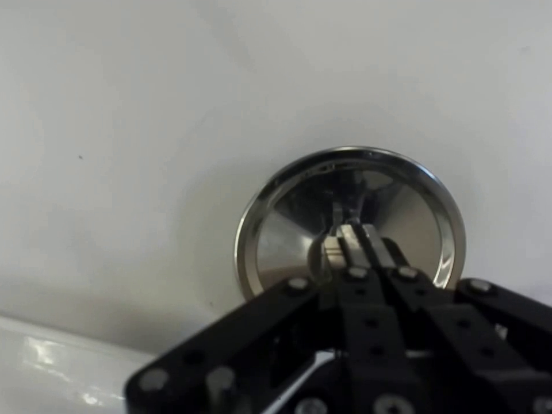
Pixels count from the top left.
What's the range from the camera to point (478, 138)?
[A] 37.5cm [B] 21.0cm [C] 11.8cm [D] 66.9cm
B
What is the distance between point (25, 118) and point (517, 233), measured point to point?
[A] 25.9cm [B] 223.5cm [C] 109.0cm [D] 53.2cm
A
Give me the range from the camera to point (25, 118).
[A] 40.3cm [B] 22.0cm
B
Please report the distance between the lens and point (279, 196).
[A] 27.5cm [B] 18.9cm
B
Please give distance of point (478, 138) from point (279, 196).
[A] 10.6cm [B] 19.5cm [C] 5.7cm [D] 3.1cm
A
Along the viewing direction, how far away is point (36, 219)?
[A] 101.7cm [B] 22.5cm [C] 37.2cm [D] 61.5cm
B
